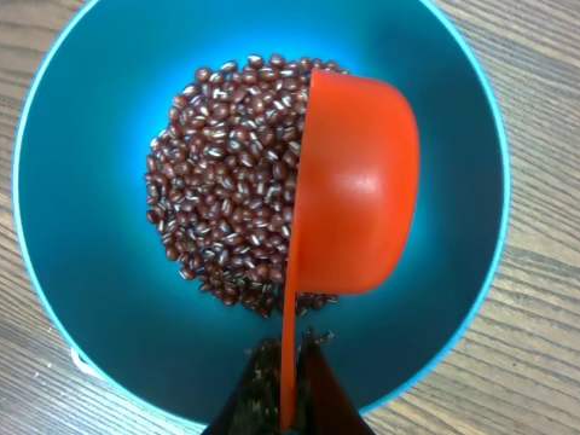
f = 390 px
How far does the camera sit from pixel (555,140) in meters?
0.220
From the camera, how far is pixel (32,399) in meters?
0.249
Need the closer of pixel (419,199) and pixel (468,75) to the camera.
pixel (468,75)
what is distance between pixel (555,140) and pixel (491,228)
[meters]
0.134
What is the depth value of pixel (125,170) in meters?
0.180
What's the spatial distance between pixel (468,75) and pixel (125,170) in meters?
0.146
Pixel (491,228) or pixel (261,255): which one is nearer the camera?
pixel (491,228)
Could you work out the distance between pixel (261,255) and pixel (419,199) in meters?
0.076
